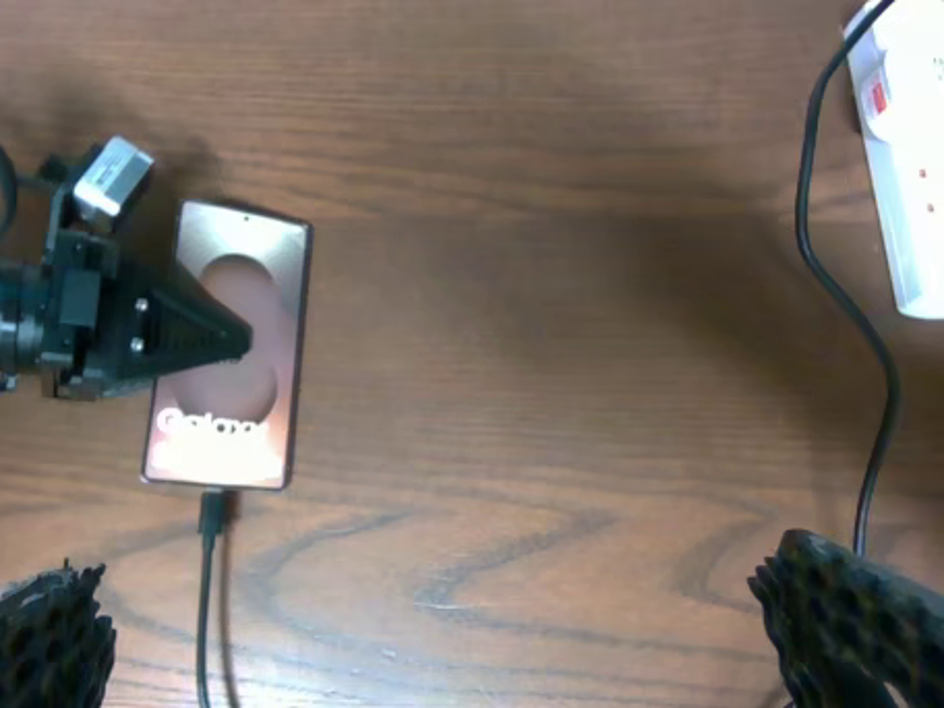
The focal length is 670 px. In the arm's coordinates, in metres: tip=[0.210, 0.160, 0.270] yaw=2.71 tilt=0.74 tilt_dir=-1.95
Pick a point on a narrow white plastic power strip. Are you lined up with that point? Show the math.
Narrow white plastic power strip: pixel (932, 100)
Where the gripper would land, going straight down: (433, 594)
Offset right in the picture ≈ 0.278 m
Offset up in the picture ≈ 0.262 m
Picture right, in the arm's axes = (cos(yaw), sin(yaw)) = (cos(2.71), sin(2.71)) = (-0.908, 0.418)
Picture up, in the arm's axes = (-sin(yaw), cos(yaw)) = (-0.418, -0.908)
Move = offset right × picture right + offset up × picture up = 0.278 × (-0.908, 0.418) + 0.262 × (-0.418, -0.908) = (-0.362, -0.122) m
New position = tip + move = (0.210, 0.160) + (-0.362, -0.122) = (-0.152, 0.038) m
Distance to move = √((-0.362)² + (-0.122)²) = 0.382 m
Lined up (within 0.02 m)? 0.382 ≥ 0.02, so no
